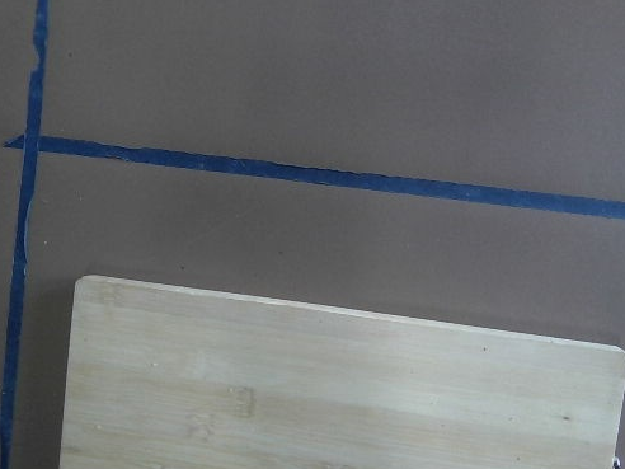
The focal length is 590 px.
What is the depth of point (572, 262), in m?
0.349
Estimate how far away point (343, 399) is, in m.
0.353
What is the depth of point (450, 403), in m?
0.347
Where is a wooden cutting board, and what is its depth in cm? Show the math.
Location: (235, 423)
Edges: (65, 415), (610, 464)
Size in the image = sqrt((610 - 65)^2 + (464 - 415)^2) = 547 px
Physical size ≈ 33.1 cm
Distance = focal length * physical size / size in the image = 590 * 33.1 / 547 = 35.7 cm
